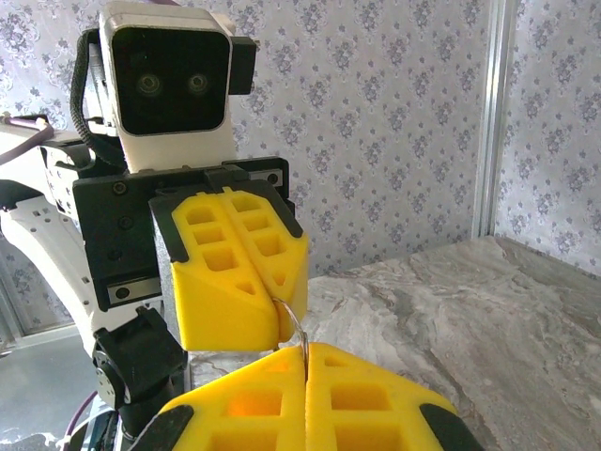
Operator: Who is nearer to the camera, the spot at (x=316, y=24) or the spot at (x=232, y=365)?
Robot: The spot at (x=232, y=365)
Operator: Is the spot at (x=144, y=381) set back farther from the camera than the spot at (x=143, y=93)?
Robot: Yes
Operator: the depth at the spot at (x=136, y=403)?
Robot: About 385 mm
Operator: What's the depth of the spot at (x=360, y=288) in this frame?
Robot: About 702 mm
